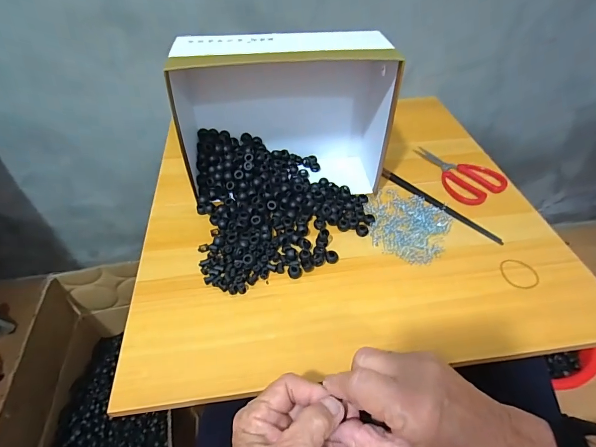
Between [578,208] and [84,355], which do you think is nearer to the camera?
[84,355]

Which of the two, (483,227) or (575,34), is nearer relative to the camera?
(483,227)

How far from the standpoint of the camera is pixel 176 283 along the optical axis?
1.456 ft

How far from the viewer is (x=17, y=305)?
40.83 inches

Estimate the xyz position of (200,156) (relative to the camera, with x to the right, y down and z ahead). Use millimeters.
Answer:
(-155, -107, 557)

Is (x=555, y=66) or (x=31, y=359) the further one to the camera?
(x=555, y=66)

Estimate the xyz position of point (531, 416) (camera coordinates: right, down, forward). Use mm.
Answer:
(165, 137, 249)

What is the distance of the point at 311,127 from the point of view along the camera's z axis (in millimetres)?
602

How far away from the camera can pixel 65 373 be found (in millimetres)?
750

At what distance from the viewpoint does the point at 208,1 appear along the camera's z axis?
2.055 ft

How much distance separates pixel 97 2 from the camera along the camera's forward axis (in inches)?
23.21

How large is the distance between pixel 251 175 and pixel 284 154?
0.085 m

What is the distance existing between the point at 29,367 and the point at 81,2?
0.643 m

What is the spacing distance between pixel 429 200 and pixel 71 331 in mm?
812

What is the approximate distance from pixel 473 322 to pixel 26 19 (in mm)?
822

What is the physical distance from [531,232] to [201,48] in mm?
531

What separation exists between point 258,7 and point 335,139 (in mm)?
290

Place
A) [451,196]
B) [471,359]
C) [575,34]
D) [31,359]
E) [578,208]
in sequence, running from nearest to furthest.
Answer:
[471,359] < [451,196] < [31,359] < [575,34] < [578,208]

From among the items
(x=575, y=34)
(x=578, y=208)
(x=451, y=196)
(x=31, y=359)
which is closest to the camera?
(x=451, y=196)

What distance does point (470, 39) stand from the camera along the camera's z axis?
0.726 meters

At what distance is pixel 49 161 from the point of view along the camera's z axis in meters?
0.804

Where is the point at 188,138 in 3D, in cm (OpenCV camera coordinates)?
(-17.7, -13.7, 56.8)

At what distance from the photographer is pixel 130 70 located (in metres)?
0.655
